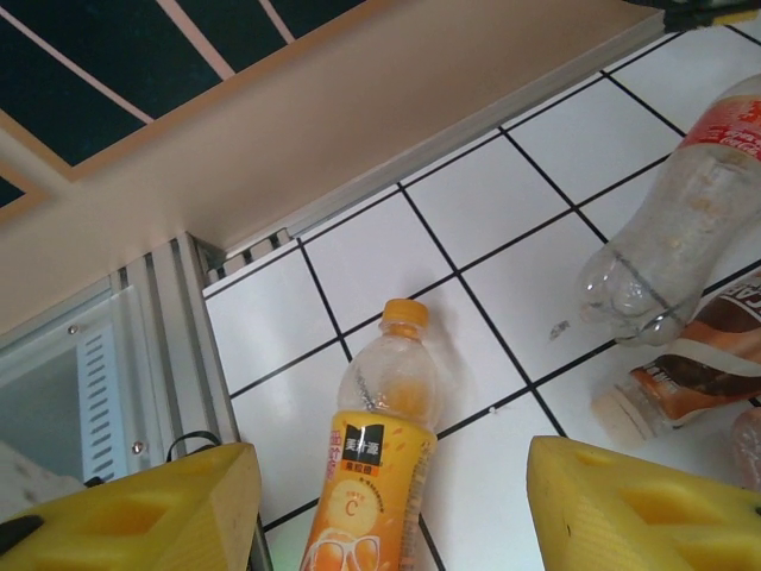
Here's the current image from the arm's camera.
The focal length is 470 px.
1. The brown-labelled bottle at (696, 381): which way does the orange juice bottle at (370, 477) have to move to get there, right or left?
Right
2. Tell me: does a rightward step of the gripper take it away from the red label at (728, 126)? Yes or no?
No
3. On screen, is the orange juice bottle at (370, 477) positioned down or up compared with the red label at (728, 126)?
Down
